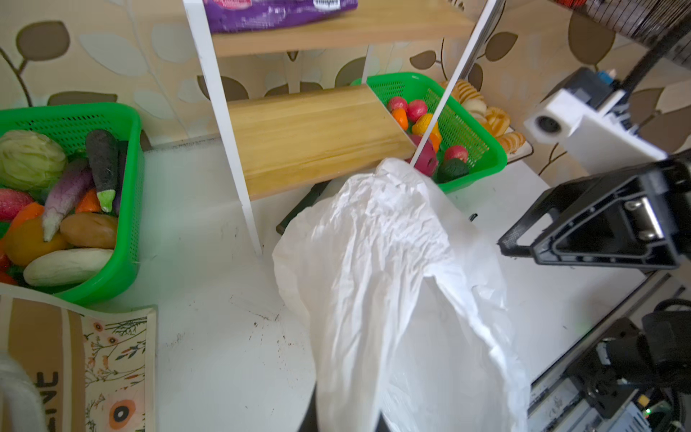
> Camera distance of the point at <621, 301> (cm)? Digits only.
49.7
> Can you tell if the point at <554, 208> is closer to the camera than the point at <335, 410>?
No
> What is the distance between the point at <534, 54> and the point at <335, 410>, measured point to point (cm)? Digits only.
92.2
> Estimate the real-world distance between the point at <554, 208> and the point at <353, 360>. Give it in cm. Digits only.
24.3
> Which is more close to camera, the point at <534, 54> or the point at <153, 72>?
point at <153, 72>
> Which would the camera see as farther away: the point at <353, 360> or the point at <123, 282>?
point at <123, 282>
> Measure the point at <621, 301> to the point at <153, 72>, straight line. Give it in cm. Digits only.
104.3
